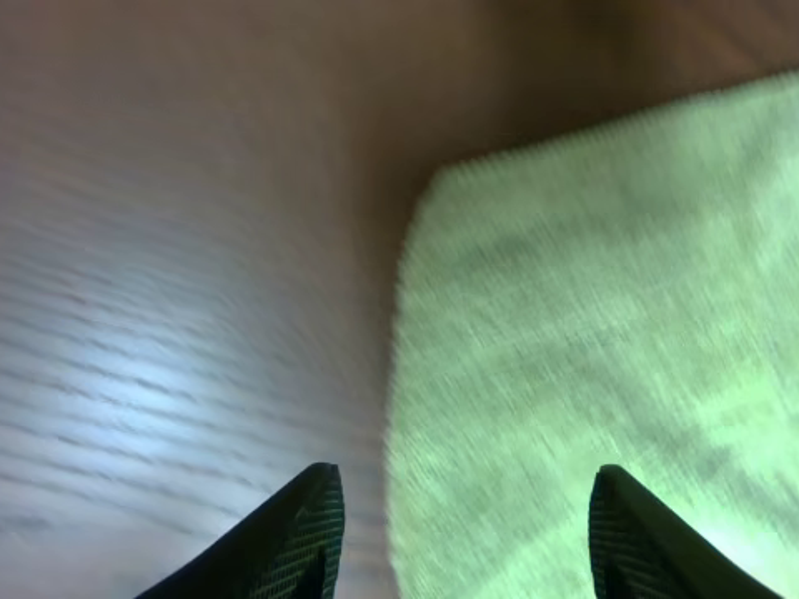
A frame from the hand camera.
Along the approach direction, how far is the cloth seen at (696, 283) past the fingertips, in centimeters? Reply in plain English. The approach depth from the fingertips to the cloth seen at (696, 283) is about 9.9 centimeters.
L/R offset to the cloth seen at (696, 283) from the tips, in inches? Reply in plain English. To be in line with the cloth seen at (696, 283), the fingertips should slide 3.2 inches right.
